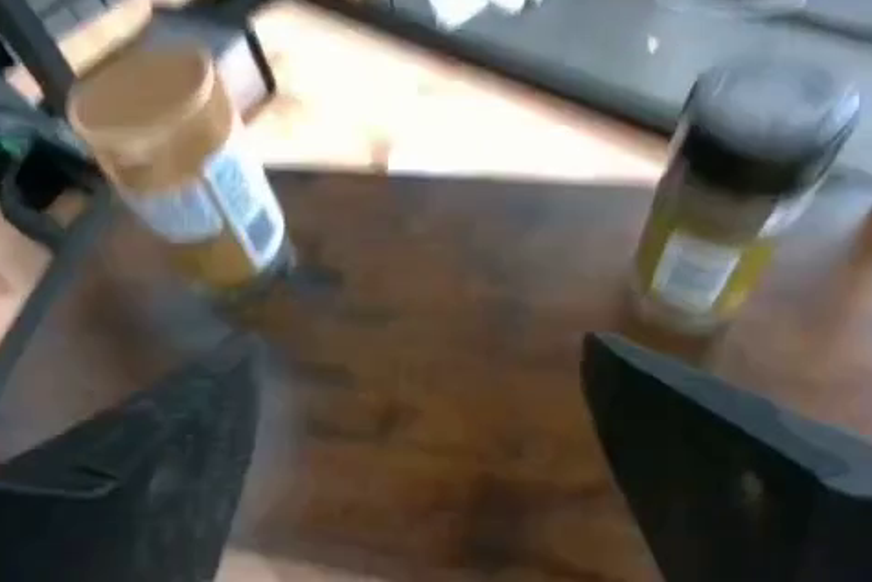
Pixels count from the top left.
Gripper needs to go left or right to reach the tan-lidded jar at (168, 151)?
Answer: left
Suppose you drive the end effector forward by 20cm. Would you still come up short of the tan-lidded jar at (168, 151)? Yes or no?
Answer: no
